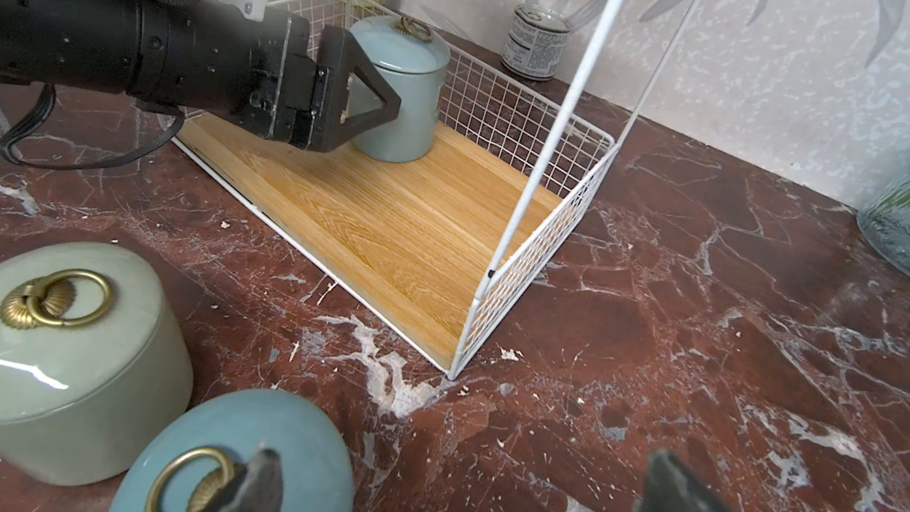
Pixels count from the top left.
In the gripper's forward direction, the gap from the tips to the shelved blue-grey canister at (x=403, y=46) measures 29.1 cm.
Lining the jaws up with the shelved blue-grey canister at (x=403, y=46) requires a translation of 4.6 cm left and 4.7 cm up.
